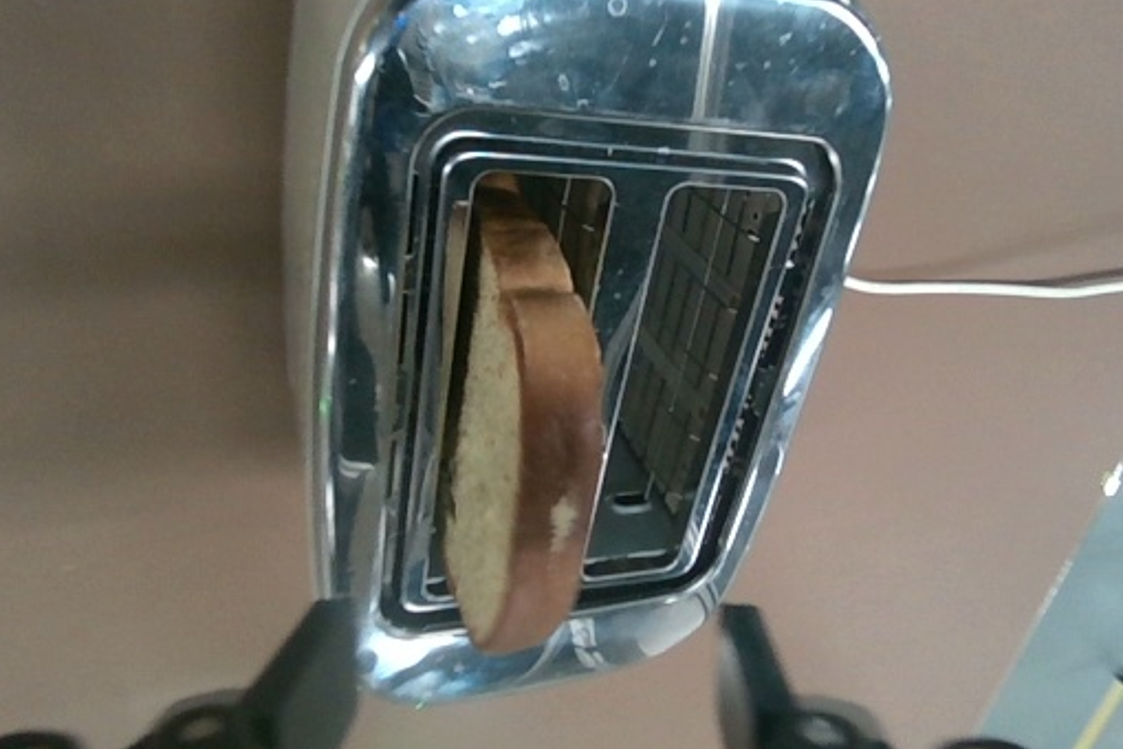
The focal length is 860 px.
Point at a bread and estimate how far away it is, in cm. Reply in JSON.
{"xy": [522, 461], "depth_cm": 17.6}
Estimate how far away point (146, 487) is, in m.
0.414
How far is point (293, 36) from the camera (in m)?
0.329
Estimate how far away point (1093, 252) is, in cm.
57.2
